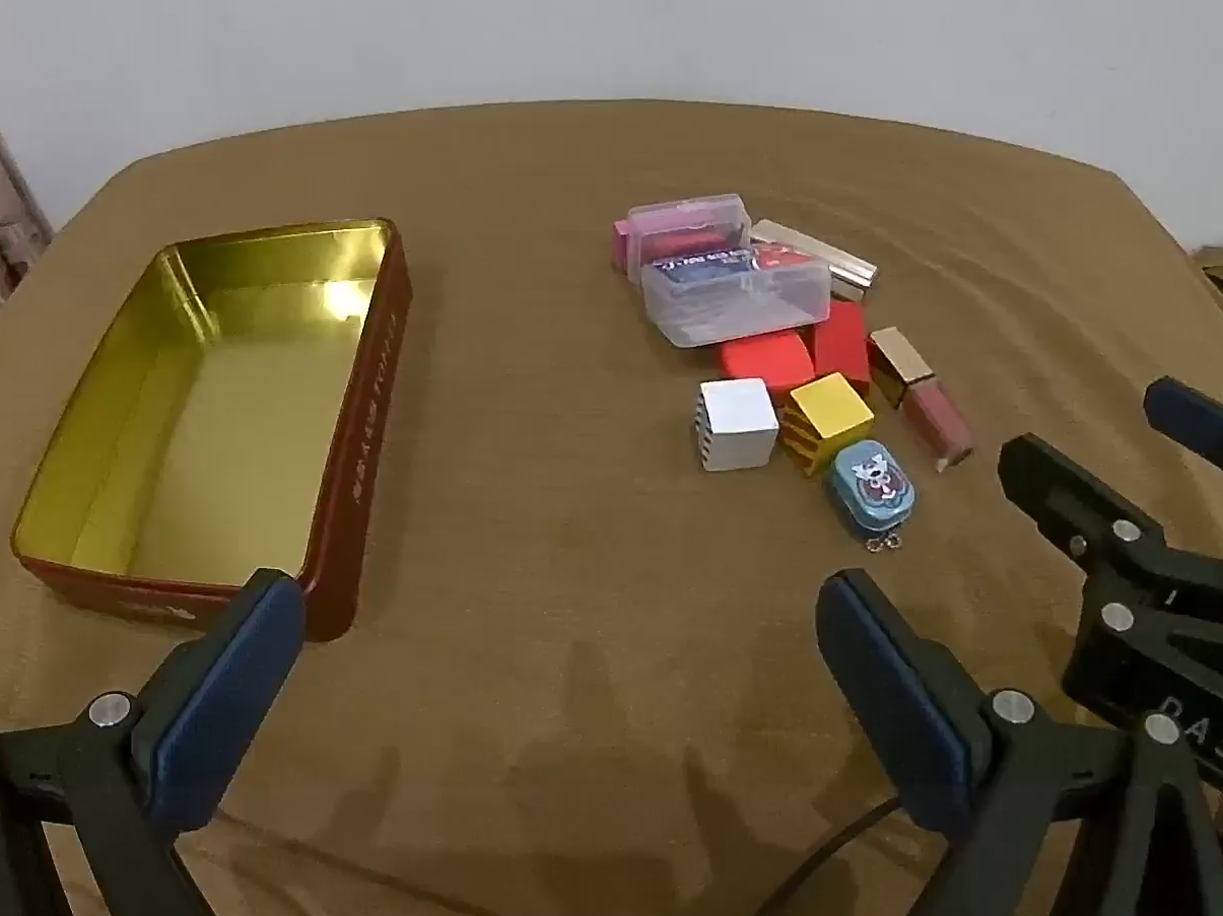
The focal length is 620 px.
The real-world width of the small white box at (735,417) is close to 4 centimetres.
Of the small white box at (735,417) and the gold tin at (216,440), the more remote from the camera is the gold tin.
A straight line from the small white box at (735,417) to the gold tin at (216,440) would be 27 centimetres long.
